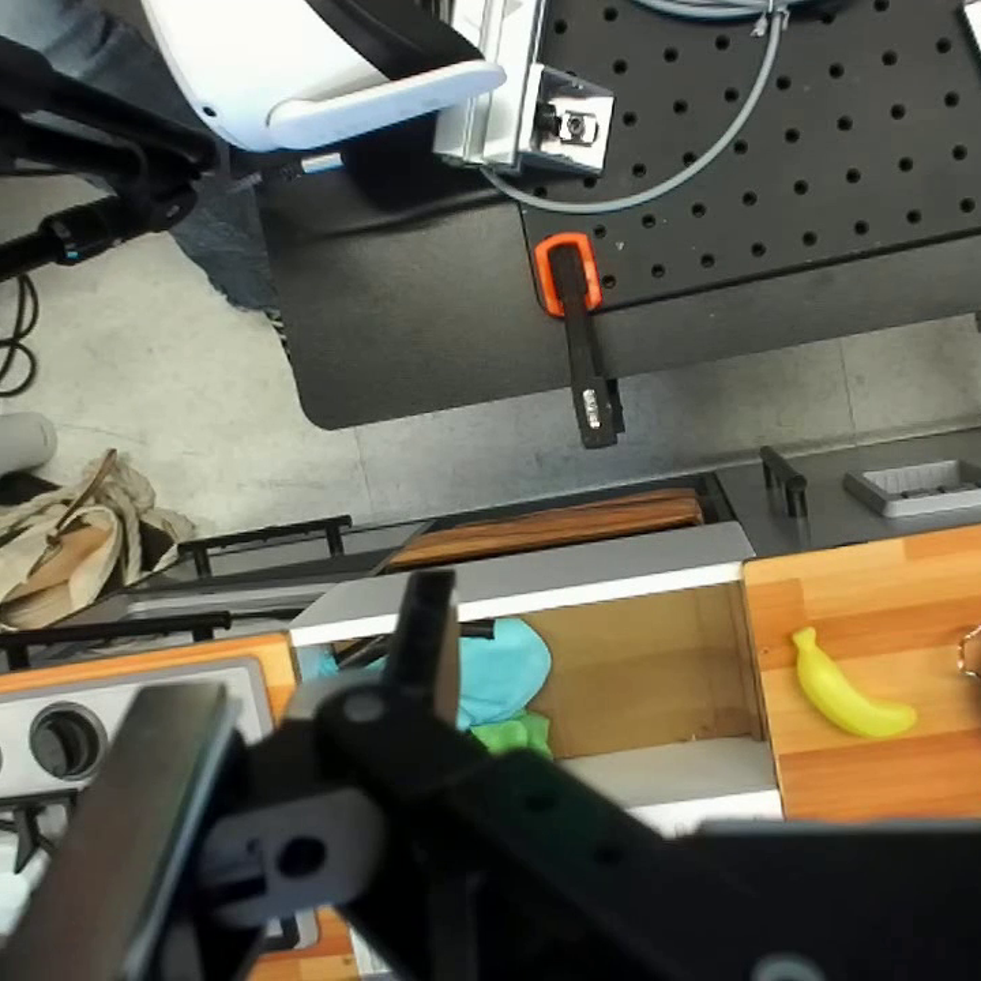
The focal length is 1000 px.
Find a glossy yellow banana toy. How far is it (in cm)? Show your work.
Position in the image: (869, 717)
Endpoints: (797, 655), (897, 734)
Size in pixels = √((897 − 797)² + (734 − 655)²) = 127 px
Actual size ≈ 8.2 cm
Distance from the camera = focal length × actual size / size in pixels = 1000 × 8.2 / 127 = 64.6 cm
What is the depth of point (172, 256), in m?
1.338
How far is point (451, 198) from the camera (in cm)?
54.8
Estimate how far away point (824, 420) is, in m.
1.281
